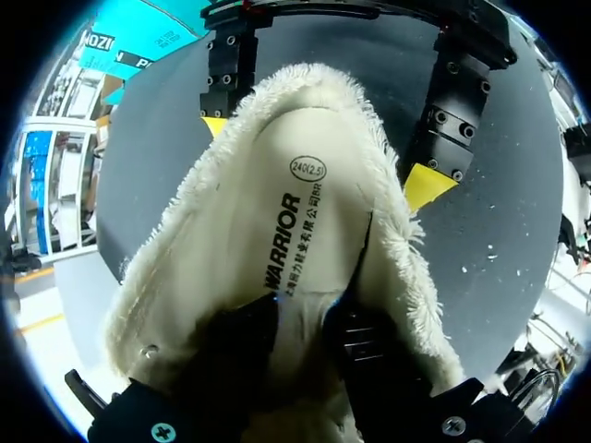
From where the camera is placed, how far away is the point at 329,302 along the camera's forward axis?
0.089 m

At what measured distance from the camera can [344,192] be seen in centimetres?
8.7

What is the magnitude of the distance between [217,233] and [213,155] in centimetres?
3.6

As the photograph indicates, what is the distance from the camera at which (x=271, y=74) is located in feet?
0.344

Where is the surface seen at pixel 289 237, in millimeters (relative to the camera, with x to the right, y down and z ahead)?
(-6, 5, 95)

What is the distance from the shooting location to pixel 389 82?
87 millimetres

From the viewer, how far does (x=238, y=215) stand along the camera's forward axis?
96 mm

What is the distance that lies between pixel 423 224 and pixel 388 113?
6.6 centimetres

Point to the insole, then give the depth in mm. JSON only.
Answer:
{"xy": [295, 212], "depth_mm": 94}

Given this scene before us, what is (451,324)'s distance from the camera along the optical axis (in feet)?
0.295

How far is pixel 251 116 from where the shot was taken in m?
0.070

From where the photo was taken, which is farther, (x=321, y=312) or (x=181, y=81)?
(x=181, y=81)

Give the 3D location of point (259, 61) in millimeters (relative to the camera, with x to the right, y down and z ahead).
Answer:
(-32, -125, 105)

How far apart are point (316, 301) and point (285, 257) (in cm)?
2.7

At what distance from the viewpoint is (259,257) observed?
9.7 centimetres

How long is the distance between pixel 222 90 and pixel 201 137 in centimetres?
6.3

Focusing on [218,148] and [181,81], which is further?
[181,81]

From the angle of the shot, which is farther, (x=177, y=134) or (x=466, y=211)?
(x=177, y=134)
